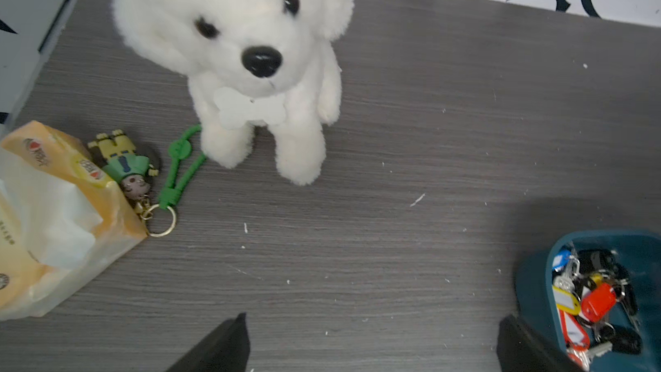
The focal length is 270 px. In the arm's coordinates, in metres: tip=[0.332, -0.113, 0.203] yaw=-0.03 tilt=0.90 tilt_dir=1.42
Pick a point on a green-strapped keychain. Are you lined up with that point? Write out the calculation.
Green-strapped keychain: pixel (175, 170)
Going straight down, the gripper lands at: (338, 321)
Error right in the image ≈ -0.177 m
Error up in the image ≈ 0.136 m
Image right, in the arm's axes = (cos(yaw), sin(yaw)) = (cos(-0.03), sin(-0.03)) = (1.000, -0.030)
Image up, in the arm's axes = (-sin(yaw), cos(yaw)) = (0.030, 1.000)
Move = error right × image right + error up × image up = -0.177 × (1.000, -0.030) + 0.136 × (0.030, 1.000) = (-0.173, 0.141) m
Target = tip + move = (0.332, -0.113) + (-0.173, 0.141) = (0.159, 0.028) m
Length of the move = √((-0.173)² + 0.141²) = 0.223 m
Lined up (within 0.02 m)? 0.223 ≥ 0.02, so no
